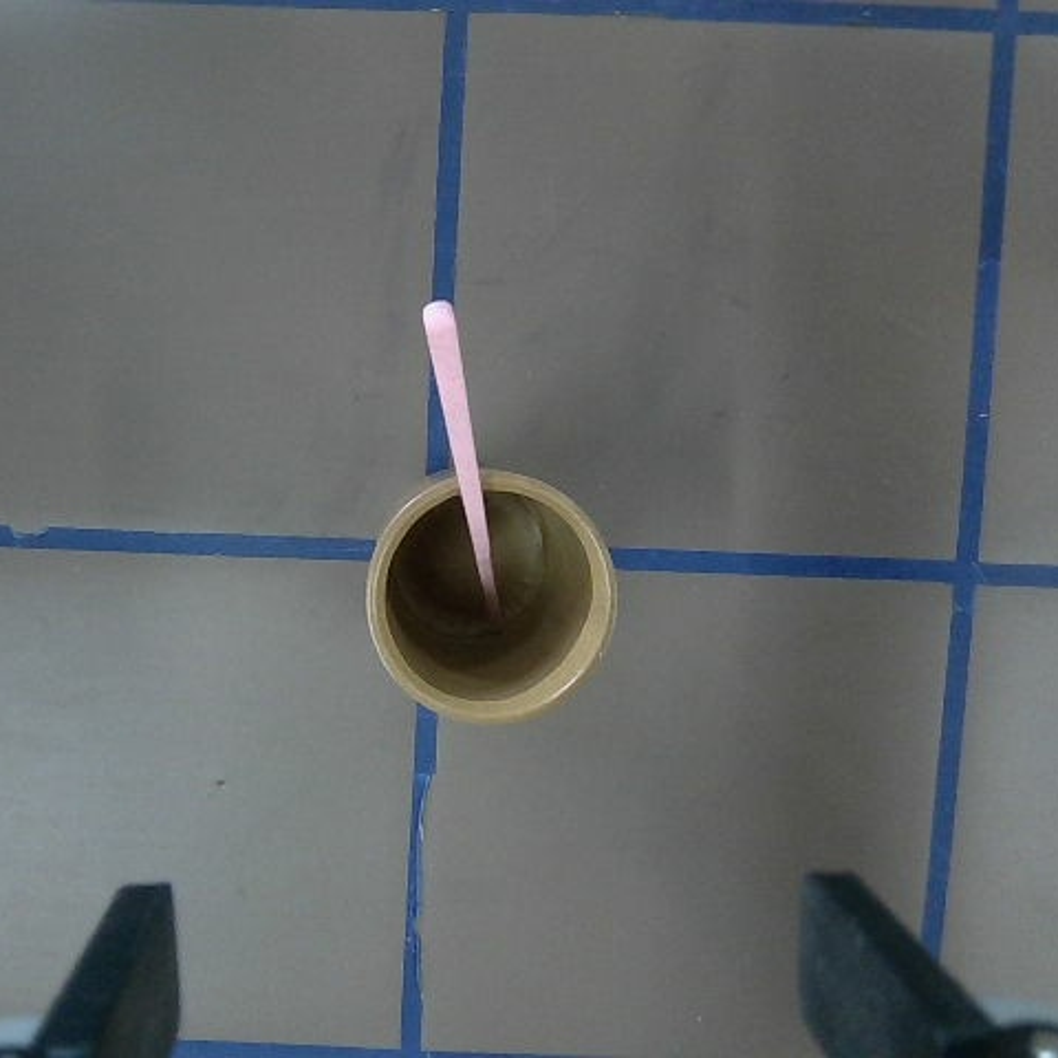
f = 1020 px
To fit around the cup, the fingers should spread 3.2 inches.
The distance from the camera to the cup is 15.3 inches.
